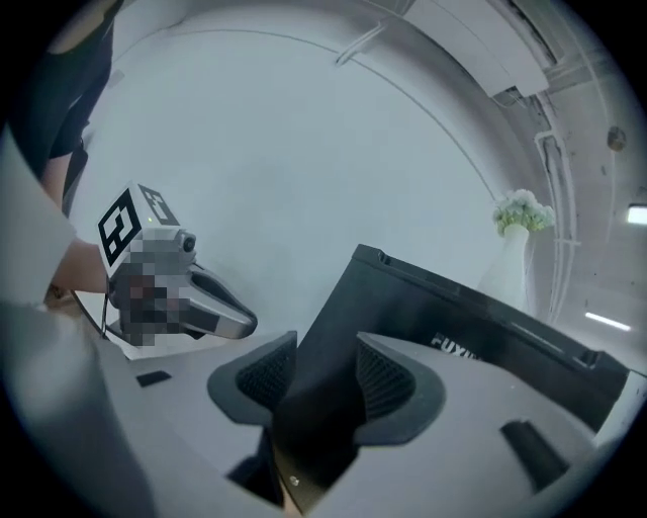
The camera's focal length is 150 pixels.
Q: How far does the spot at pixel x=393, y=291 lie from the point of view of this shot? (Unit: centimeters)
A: 18.5 cm.
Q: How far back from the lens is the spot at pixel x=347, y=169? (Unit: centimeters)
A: 52.6 cm.
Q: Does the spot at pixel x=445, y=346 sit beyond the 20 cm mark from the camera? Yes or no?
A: No.
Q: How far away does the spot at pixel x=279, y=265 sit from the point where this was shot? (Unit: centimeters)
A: 52.2 cm.
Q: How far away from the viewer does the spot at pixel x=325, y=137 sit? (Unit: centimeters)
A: 49.6 cm.
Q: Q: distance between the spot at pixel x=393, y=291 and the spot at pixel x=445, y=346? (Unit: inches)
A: 3.5 in.
